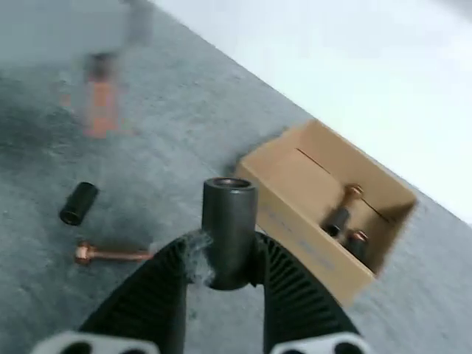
Let's figure out how wide the loose black sleeve @ column 78, row 203 is. No need to be exact.
The loose black sleeve @ column 78, row 203: about 0.02 metres.
How far is the black cylindrical sleeve @ column 230, row 229 from me, looking through this camera? No need to be exact.
The depth is 0.10 metres.
longest dimension the loose black sleeve @ column 78, row 203
No need to be exact.
0.04 metres or so.
how far away is the loose copper bolt from the camera in this shot
No need to be exact.
I'd say 0.26 metres.
